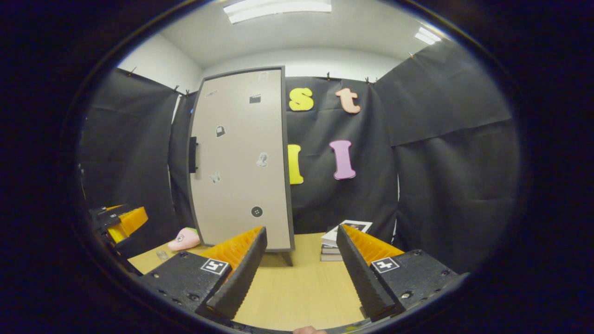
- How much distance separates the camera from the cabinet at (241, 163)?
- approx. 456 millimetres
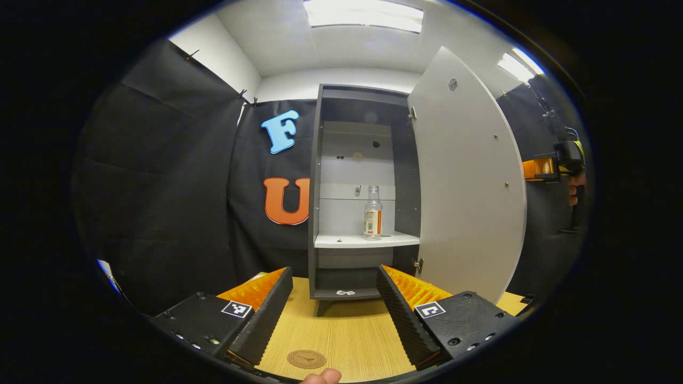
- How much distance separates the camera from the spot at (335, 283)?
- approx. 540 millimetres
